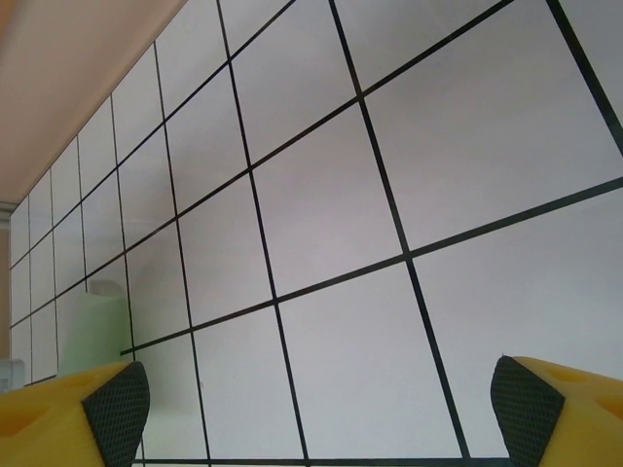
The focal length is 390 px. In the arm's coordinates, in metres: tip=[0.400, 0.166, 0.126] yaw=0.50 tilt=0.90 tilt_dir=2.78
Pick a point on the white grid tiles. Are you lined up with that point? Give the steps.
White grid tiles: at (320, 224)
Going straight down, the gripper lands at: (472, 339)
Error right in the picture ≈ -0.084 m
Error up in the picture ≈ 0.067 m
Picture right, in the arm's axes = (cos(yaw), sin(yaw)) = (cos(0.50), sin(0.50)) = (0.878, 0.479)
Picture up, in the arm's axes = (-sin(yaw), cos(yaw)) = (-0.479, 0.878)
Move = error right * picture right + error up * picture up = -0.084 * (0.878, 0.479) + 0.067 * (-0.479, 0.878) = (-0.106, 0.019) m
Target = tip + move = (0.400, 0.166) + (-0.106, 0.019) = (0.294, 0.185) m
Distance to move = sqrt((-0.106)^2 + 0.019^2) = 0.108 m
Lined up (within 0.02 m)? 0.108 >= 0.02, so no
